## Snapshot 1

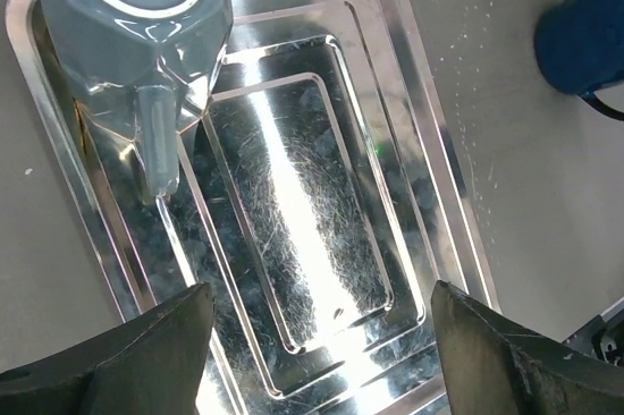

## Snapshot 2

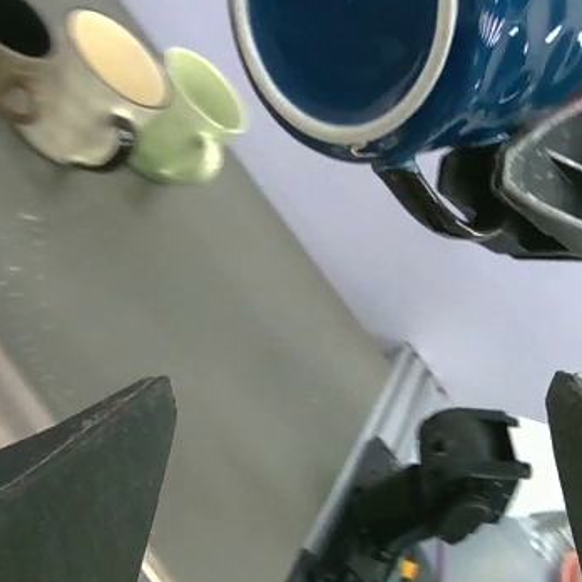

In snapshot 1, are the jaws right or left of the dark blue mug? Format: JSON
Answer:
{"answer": "left"}
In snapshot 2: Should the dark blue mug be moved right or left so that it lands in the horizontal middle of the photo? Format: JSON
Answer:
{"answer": "left"}
